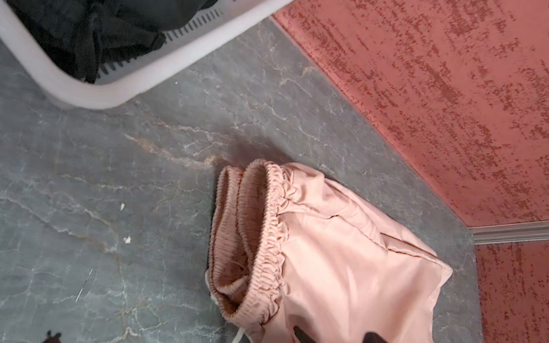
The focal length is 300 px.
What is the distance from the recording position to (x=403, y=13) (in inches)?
19.95

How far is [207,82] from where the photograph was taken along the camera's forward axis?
366mm

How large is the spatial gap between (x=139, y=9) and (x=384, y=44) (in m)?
0.43

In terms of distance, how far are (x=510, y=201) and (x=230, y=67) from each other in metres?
0.77

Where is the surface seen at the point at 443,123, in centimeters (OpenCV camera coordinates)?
(31.6, -8.6, 67.0)

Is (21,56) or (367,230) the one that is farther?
(367,230)

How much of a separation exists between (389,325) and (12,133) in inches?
20.23

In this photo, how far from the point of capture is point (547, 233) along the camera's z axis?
0.89 metres

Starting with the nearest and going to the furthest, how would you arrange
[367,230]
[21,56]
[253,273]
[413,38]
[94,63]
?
[21,56], [94,63], [253,273], [367,230], [413,38]

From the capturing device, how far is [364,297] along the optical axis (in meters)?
0.45

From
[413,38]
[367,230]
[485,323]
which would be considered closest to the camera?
[367,230]

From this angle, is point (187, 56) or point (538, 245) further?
point (538, 245)

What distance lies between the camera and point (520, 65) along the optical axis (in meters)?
0.55

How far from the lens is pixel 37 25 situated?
187 millimetres

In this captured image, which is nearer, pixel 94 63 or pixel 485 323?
pixel 94 63

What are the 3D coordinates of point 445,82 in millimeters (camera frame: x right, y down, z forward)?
(283, -142, 594)

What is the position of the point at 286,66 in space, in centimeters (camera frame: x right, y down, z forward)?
(1.4, -15.6, 49.7)

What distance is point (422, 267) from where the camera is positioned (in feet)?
1.73

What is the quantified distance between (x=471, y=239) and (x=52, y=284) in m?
0.97

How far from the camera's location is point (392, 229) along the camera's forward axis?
51.3 cm

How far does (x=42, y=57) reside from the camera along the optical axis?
140mm

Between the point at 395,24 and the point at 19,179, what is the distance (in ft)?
1.78

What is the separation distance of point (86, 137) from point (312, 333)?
0.961 feet
